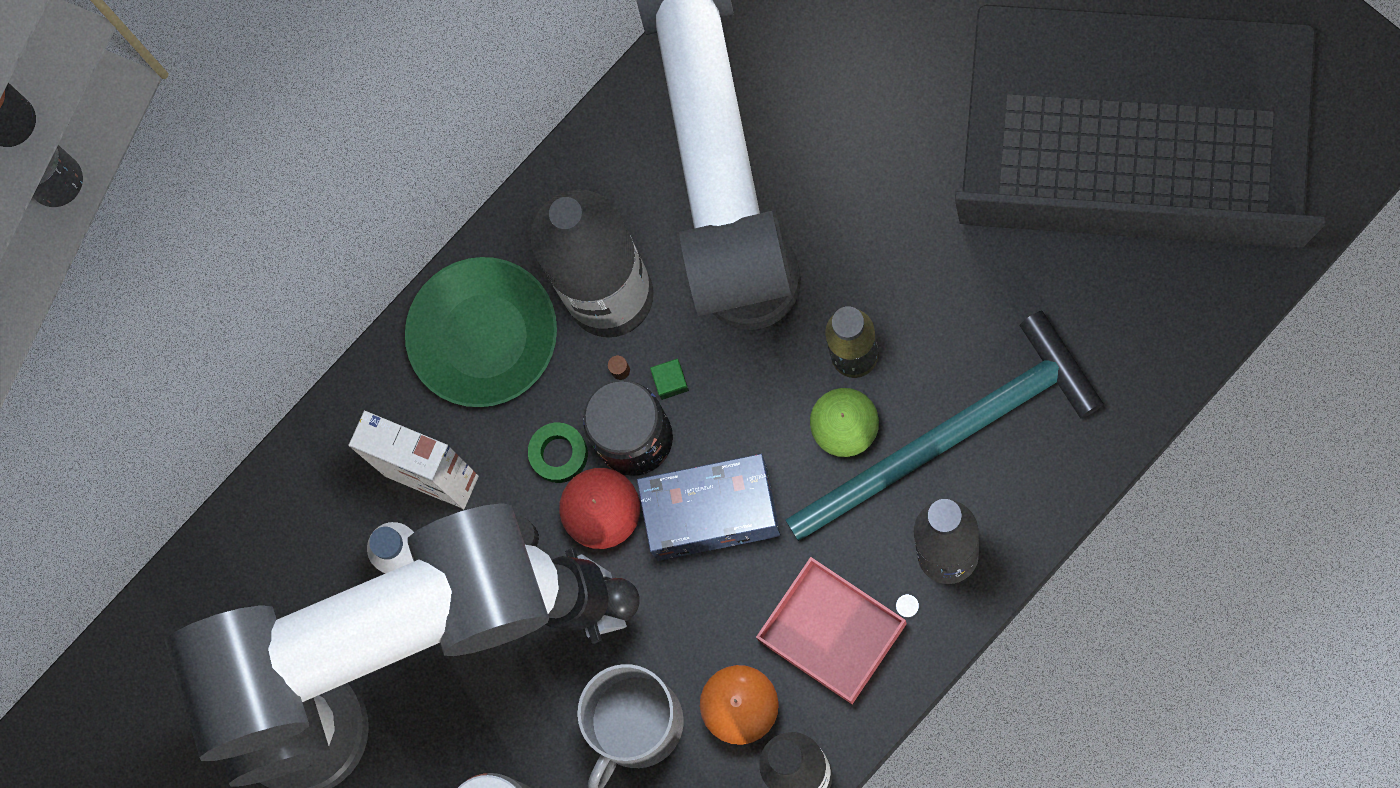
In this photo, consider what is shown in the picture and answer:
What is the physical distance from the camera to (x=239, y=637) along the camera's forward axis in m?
2.419

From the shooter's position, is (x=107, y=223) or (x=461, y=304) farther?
(x=107, y=223)

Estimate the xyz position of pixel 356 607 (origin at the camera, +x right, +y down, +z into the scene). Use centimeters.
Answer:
(-29.6, 18.4, 245.4)

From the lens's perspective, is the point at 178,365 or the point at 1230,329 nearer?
the point at 1230,329

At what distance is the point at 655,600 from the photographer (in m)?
2.793

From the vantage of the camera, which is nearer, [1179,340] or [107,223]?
[1179,340]

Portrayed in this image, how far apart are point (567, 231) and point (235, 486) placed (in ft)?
1.690

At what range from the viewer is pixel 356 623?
8.030ft

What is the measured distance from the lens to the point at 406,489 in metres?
2.841

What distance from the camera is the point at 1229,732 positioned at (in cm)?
348.2

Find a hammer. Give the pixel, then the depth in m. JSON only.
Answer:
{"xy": [961, 425], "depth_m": 2.773}

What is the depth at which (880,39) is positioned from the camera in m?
2.887

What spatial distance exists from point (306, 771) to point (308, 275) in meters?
1.100

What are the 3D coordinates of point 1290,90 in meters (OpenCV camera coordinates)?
(0.585, -0.301, 2.822)

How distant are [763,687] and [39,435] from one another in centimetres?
138.0

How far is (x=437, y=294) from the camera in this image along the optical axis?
2.862m

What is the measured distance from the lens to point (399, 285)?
3703 mm

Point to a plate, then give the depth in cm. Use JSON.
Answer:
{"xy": [480, 332], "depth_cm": 286.2}

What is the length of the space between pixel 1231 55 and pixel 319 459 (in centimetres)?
99.7
